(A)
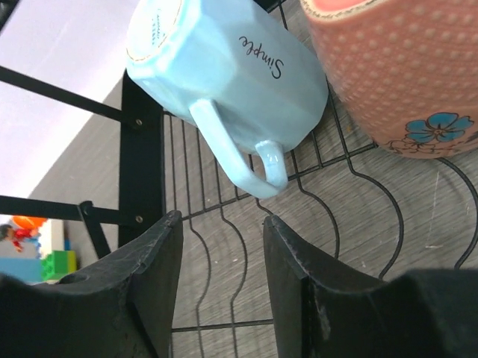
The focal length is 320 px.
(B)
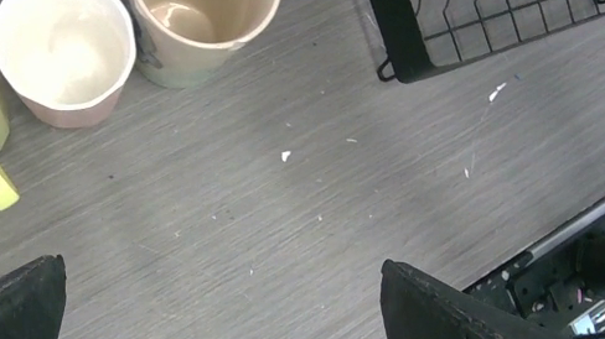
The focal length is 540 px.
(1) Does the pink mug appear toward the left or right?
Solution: left
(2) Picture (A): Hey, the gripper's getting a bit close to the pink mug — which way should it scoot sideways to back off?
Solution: left
